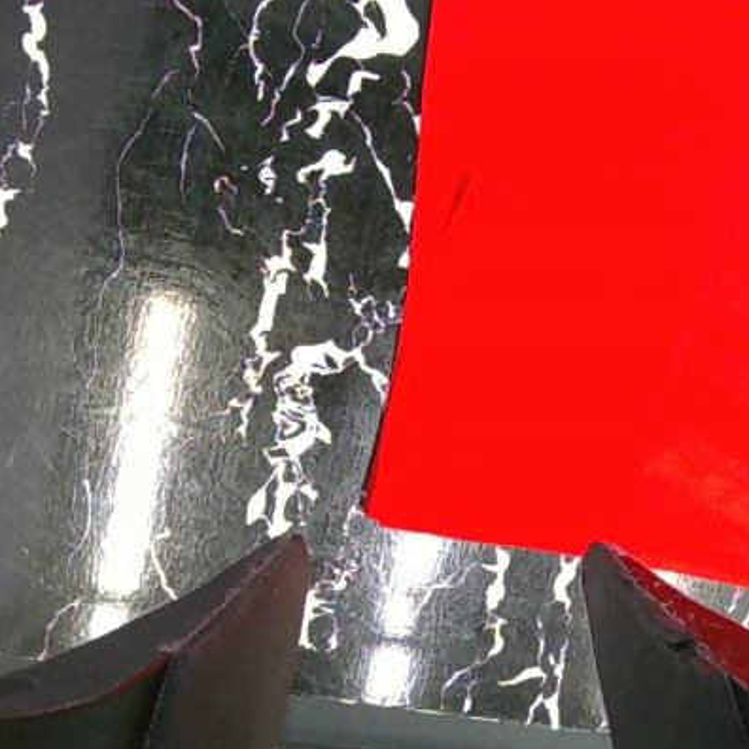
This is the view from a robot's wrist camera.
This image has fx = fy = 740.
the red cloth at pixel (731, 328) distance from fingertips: 24.4 cm
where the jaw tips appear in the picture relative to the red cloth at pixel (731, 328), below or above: below
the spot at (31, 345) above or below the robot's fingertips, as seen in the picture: above
